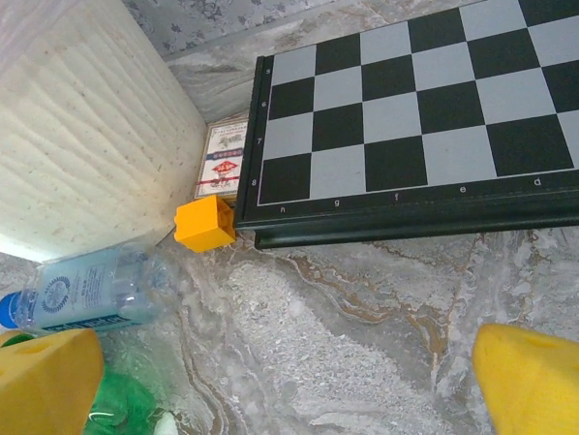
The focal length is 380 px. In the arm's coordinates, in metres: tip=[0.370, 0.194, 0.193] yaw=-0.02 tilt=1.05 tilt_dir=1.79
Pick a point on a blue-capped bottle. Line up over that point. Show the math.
Blue-capped bottle: pixel (115, 287)
Where the gripper would land: (395, 399)
Offset right in the picture ≈ -0.177 m
Offset up in the picture ≈ 0.075 m
Picture right, in the arm's axes = (cos(yaw), sin(yaw)) = (cos(-0.02), sin(-0.02)) = (1.000, -0.020)
Picture up, in the arm's axes = (-sin(yaw), cos(yaw)) = (0.020, 1.000)
Move = offset right · picture right + offset up · picture up = -0.177 · (1.000, -0.020) + 0.075 · (0.020, 1.000) = (-0.175, 0.079) m
Goal = tip + move = (0.370, 0.194) + (-0.175, 0.079) = (0.195, 0.273) m
Length of the move = √((-0.175)² + 0.079²) = 0.192 m
Already lined up (within 0.02 m)? 0.192 ≥ 0.02, so no
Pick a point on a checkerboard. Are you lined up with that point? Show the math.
Checkerboard: pixel (455, 108)
Where the gripper would land: (395, 399)
Offset right in the picture ≈ 0.076 m
Offset up in the picture ≈ 0.172 m
Picture right, in the arm's axes = (cos(yaw), sin(yaw)) = (cos(-0.02), sin(-0.02)) = (1.000, -0.020)
Picture up, in the arm's axes = (-sin(yaw), cos(yaw)) = (0.020, 1.000)
Move = offset right · picture right + offset up · picture up = 0.076 · (1.000, -0.020) + 0.172 · (0.020, 1.000) = (0.079, 0.170) m
Goal = tip + move = (0.370, 0.194) + (0.079, 0.170) = (0.449, 0.364) m
Length of the move = √(0.079² + 0.170²) = 0.187 m
Lined up (within 0.02 m)? 0.187 ≥ 0.02, so no
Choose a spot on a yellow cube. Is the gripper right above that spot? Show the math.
Yellow cube: pixel (203, 221)
Where the gripper would land: (395, 399)
Offset right in the picture ≈ -0.125 m
Offset up in the picture ≈ 0.131 m
Picture right, in the arm's axes = (cos(yaw), sin(yaw)) = (cos(-0.02), sin(-0.02)) = (1.000, -0.020)
Picture up, in the arm's axes = (-sin(yaw), cos(yaw)) = (0.020, 1.000)
Move = offset right · picture right + offset up · picture up = -0.125 · (1.000, -0.020) + 0.131 · (0.020, 1.000) = (-0.122, 0.134) m
Goal = tip + move = (0.370, 0.194) + (-0.122, 0.134) = (0.248, 0.328) m
Length of the move = √((-0.122)² + 0.134²) = 0.181 m
Lined up (within 0.02 m)? 0.181 ≥ 0.02, so no
